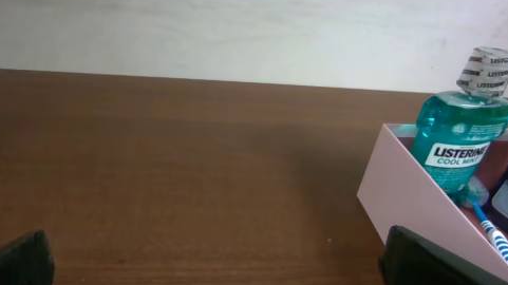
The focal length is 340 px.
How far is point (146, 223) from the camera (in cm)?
32.4
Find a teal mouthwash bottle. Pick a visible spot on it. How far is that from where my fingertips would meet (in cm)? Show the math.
Where the fingertips would meet: at (217, 246), depth ≈ 9.5 cm
Teal mouthwash bottle: at (465, 118), depth ≈ 27.9 cm
Ahead = object depth − fingertip depth = 27.9 − 9.5 = 18.4 cm
Right of the fingertips ≈ 20.1 cm
Down from the fingertips ≈ -3.9 cm
Distance = √(ahead² + right² + down²) = √(18.4² + 20.1² + (-3.9)²) = 27.5 cm
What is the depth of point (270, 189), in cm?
37.8
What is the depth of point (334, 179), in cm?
40.1
